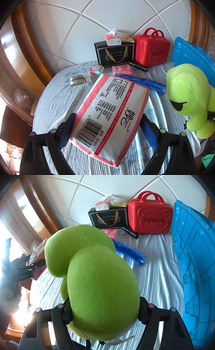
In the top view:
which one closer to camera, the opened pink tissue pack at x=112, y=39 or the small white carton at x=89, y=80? The opened pink tissue pack
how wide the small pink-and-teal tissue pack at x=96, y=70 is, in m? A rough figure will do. 0.10 m
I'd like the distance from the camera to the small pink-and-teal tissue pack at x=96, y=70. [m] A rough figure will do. 0.54 m
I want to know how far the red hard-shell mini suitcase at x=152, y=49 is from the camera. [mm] 442 mm
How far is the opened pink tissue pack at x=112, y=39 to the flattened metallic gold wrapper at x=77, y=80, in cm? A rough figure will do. 33 cm
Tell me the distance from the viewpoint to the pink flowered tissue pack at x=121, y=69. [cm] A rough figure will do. 50 cm
